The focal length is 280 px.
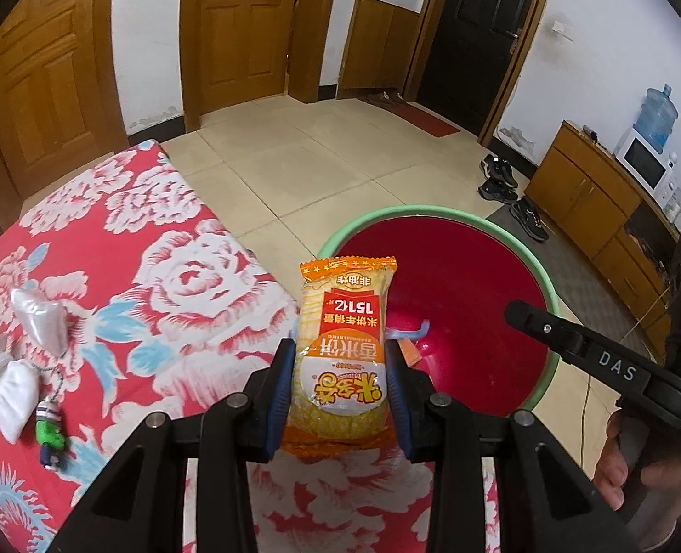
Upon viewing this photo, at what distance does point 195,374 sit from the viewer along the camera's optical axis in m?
0.136

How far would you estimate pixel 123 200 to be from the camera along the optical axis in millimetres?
209

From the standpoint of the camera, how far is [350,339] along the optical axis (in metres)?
0.113

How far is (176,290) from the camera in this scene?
165 mm

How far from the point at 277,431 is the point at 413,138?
189.7cm

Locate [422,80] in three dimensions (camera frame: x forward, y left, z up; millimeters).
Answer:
(2074, -750, 1814)

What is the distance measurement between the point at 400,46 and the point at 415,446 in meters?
2.611

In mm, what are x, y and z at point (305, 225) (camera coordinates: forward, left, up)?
(1007, 127, 185)

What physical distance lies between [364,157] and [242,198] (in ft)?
2.213

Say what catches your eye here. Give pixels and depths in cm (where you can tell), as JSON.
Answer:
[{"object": "chain", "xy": [50, 435]}, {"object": "white pouch", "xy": [13, 396]}, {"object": "red floral cloth", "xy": [116, 301], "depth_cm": 15.0}]

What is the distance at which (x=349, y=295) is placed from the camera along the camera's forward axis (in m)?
0.127

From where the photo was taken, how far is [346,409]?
3.80 inches

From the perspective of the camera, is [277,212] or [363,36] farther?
[363,36]

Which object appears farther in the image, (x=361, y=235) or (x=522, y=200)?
(x=522, y=200)

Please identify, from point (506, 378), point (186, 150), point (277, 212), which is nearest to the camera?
point (506, 378)

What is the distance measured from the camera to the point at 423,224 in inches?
11.97

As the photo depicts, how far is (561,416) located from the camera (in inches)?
25.57

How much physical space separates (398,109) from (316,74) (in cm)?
73.6
